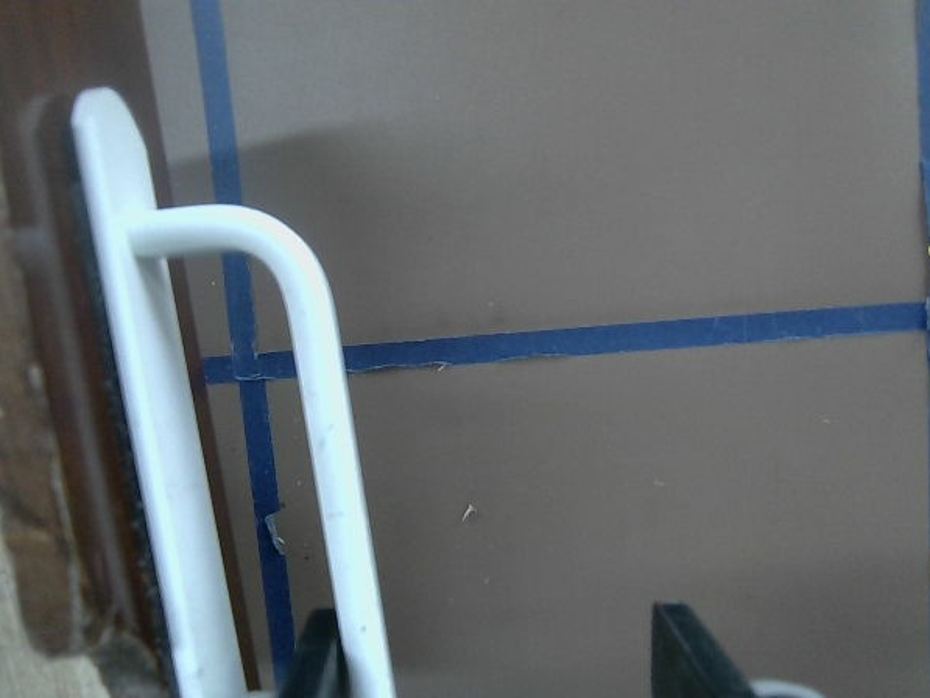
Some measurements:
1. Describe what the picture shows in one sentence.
A white, curved bar attached to a dark brown piece is seen on the left, over a grey-brown surface marked with strips of blue tape, with dark gripper fingertips at the bottom edge.
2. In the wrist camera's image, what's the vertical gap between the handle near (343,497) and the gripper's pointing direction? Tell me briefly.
Approximately 1.5 inches up.
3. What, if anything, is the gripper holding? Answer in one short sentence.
The gripper does not appear to be holding anything.
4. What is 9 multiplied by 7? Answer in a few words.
It is 63.
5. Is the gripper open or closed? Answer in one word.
Open
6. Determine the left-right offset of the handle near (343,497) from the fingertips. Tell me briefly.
Looks like 1.2 inches left.
